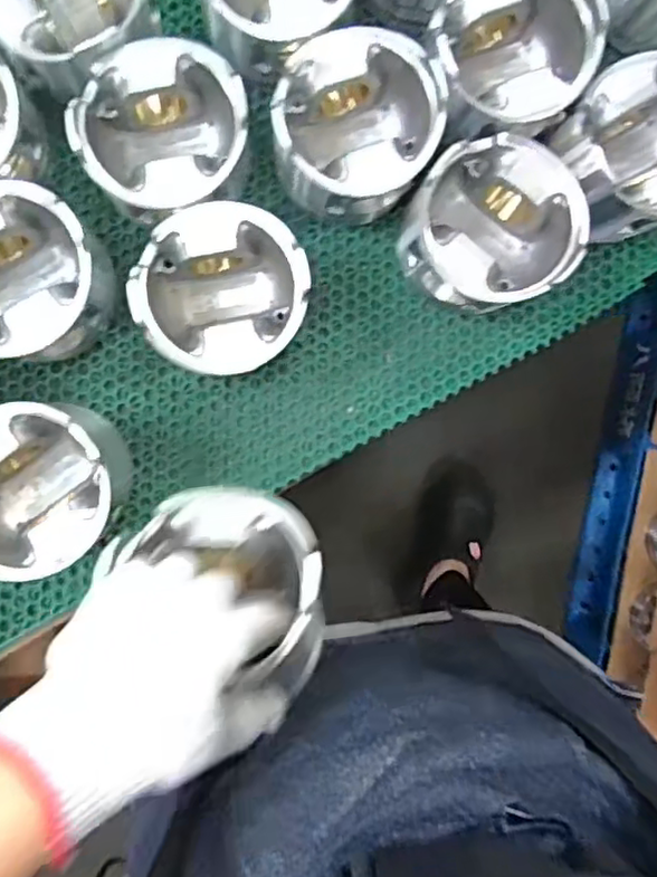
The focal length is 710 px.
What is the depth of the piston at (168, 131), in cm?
50.4
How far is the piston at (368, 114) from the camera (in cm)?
51.1
